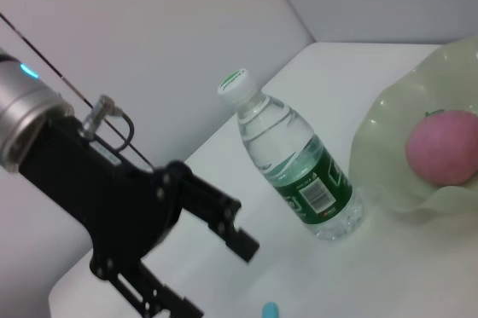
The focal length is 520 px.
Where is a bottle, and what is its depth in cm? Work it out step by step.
Pixel: (296, 170)
Edge pixels: (231, 75), (347, 234)
Apparent span = √((347 − 231)² + (234 − 75)²) = 197 px
Physical span ≈ 17.9 cm
Depth = focal length × physical span ÷ apparent span = 520 × 17.9 ÷ 197 = 47.2 cm
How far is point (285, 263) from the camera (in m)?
0.51
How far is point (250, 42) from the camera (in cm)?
86.0
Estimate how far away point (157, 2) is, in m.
0.78
